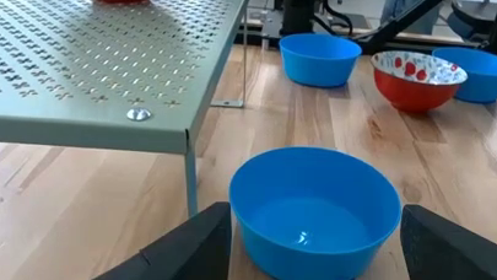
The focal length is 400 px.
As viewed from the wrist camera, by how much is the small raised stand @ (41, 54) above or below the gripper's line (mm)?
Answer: up: 33 mm
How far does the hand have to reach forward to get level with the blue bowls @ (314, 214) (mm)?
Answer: 196 mm
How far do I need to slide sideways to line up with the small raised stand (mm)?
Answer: left: 153 mm
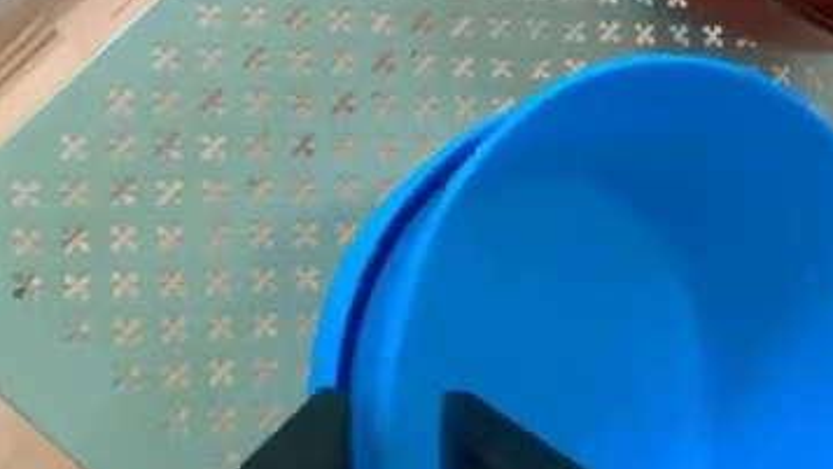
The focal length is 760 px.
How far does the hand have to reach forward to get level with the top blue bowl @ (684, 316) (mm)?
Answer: 55 mm
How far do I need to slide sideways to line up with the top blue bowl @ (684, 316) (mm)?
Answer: right: 64 mm
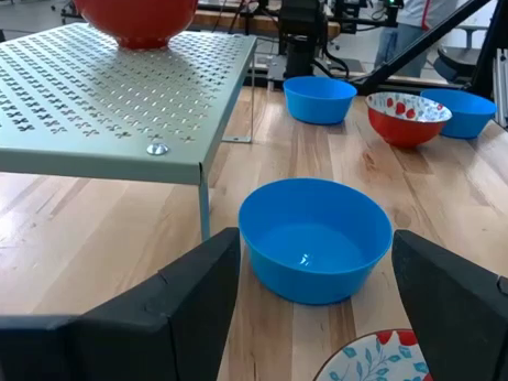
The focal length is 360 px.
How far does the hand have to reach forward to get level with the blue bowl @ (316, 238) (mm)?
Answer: 196 mm
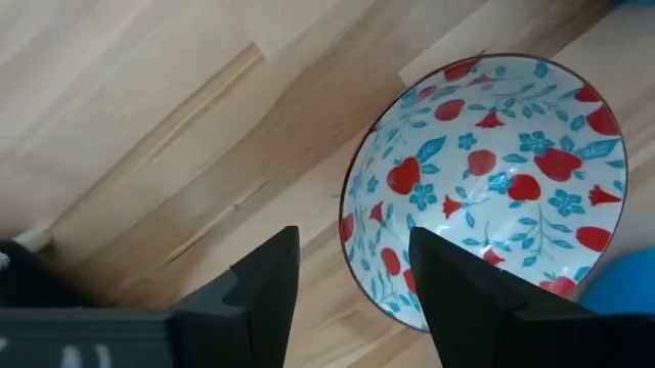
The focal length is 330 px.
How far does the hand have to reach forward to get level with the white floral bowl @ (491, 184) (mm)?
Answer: 69 mm
